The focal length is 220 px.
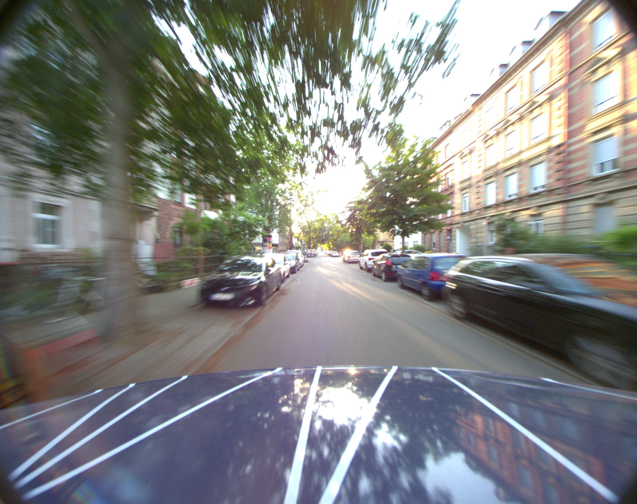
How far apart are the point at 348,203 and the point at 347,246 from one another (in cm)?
3986

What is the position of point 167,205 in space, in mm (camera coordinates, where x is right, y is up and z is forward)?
(-5521, 1772, 8142)

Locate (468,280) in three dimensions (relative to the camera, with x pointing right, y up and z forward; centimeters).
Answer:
(321, -57, 484)

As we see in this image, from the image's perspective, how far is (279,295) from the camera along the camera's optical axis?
29.3ft

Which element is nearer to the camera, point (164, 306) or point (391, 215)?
point (164, 306)

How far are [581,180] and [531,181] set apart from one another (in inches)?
130

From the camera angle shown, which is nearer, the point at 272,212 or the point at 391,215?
the point at 391,215

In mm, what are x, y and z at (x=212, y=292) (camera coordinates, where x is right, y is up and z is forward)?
(-2687, -960, 5597)

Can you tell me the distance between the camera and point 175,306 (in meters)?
6.65

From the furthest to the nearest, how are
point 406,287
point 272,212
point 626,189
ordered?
point 272,212 > point 626,189 > point 406,287

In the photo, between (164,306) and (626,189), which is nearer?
(164,306)

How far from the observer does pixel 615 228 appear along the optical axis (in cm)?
1078

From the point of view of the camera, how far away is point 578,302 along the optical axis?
3.89m

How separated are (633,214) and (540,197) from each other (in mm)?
5027

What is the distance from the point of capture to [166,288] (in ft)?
27.0

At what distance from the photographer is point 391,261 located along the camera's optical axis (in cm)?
1113

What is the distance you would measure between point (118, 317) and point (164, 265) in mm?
5964

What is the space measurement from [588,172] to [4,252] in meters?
27.6

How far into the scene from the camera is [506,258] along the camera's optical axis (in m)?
10.2

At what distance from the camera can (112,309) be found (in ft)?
11.8

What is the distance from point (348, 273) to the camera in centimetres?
1672

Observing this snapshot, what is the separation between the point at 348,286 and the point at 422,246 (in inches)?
954

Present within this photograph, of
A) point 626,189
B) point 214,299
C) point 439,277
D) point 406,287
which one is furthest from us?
point 626,189
